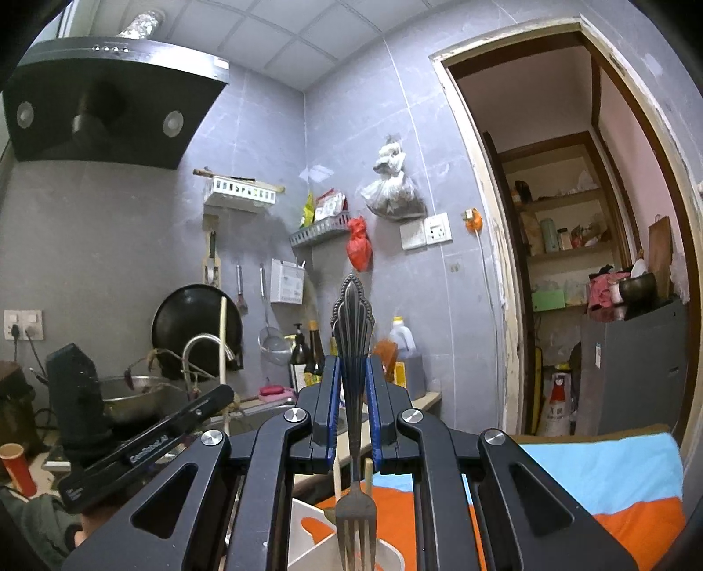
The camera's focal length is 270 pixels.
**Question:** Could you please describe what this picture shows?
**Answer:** A gripper holds a metal fork upright in a grey-tiled kitchen, with a range hood and hanging cookware on the left and an open doorway on the right.

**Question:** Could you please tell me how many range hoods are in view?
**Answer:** Just one.

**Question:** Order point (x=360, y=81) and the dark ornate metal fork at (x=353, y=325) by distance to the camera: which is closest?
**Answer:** dark ornate metal fork at (x=353, y=325)

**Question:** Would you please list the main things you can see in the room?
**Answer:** There is a range hood, a dark pan, a curved faucet, bottles, hanging bags, wall sockets, a doorway with shelves behind it, and a fork in a gripper.

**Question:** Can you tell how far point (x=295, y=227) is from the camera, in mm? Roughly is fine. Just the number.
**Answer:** 1125

